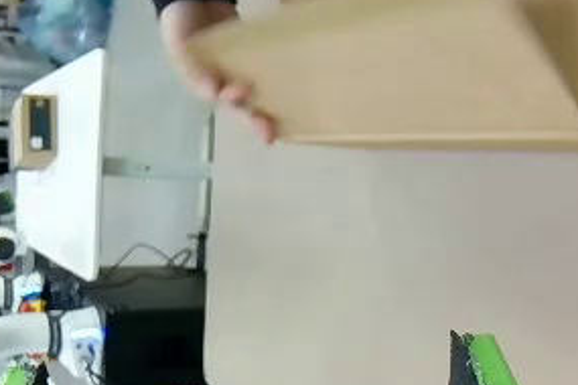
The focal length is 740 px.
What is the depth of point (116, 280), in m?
2.169
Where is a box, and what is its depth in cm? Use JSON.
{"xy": [37, 110], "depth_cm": 203.4}
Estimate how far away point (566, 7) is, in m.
0.364
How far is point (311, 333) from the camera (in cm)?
78.7
